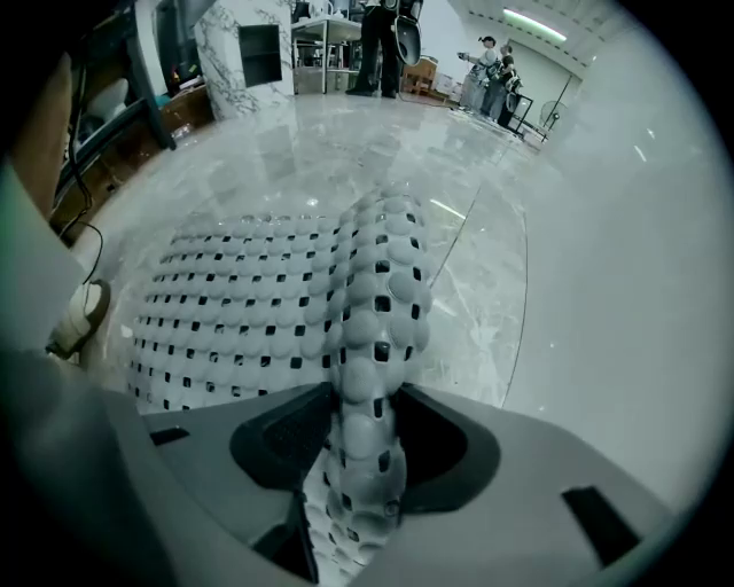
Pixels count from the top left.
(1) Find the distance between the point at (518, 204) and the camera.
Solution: Approximately 33.2 cm.
